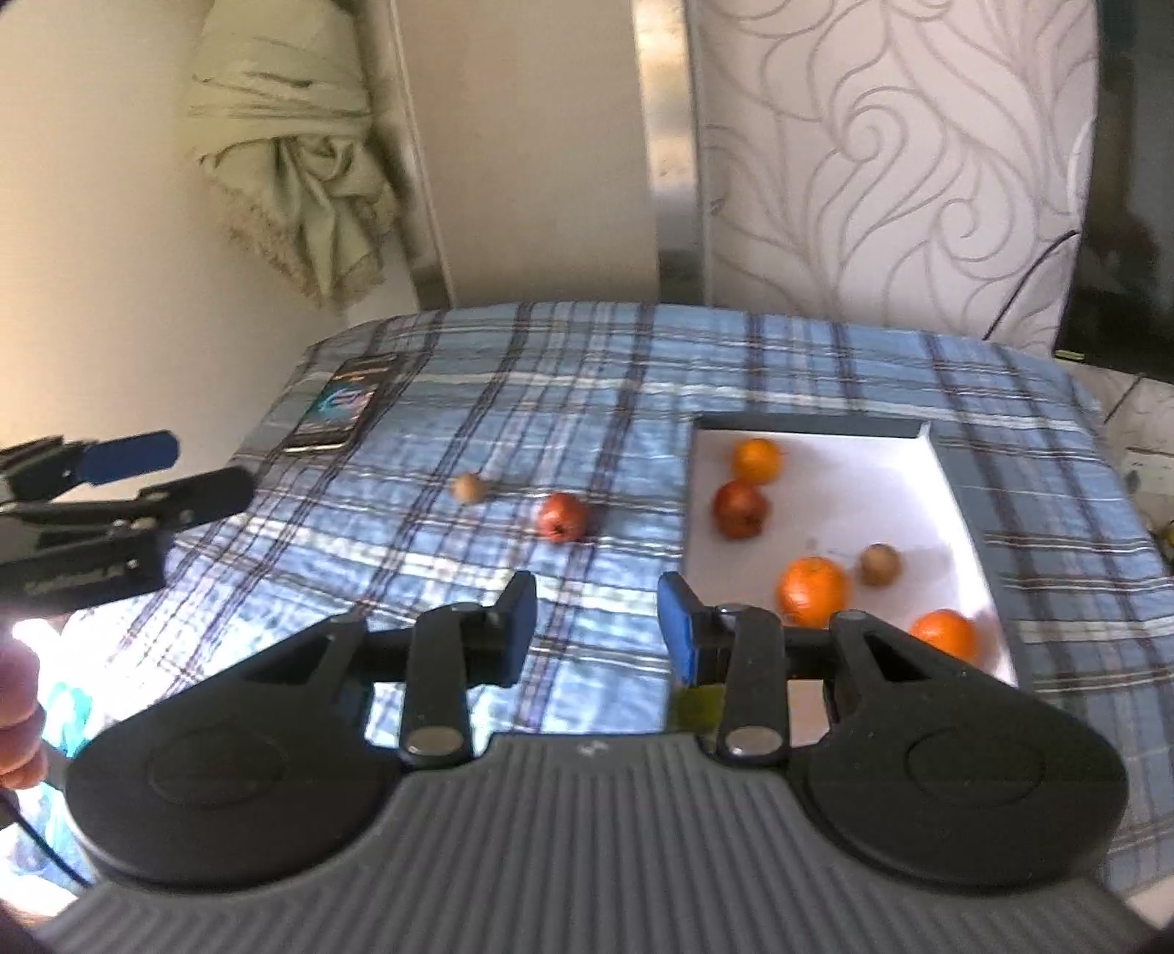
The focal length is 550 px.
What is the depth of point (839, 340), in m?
0.498
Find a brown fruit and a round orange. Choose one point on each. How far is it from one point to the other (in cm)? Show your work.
Brown fruit: at (739, 505), depth: about 31.6 cm
Round orange: at (756, 459), depth: about 35.5 cm
Offset across the image: about 3.4 cm
Depth offset = 35.5 - 31.6 = 3.9 cm
Distance = sqrt(offset across the image^2 + depth offset^2) = sqrt(3.4^2 + 3.9^2) = 5.2 cm
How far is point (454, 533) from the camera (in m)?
0.366
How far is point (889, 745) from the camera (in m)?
0.050
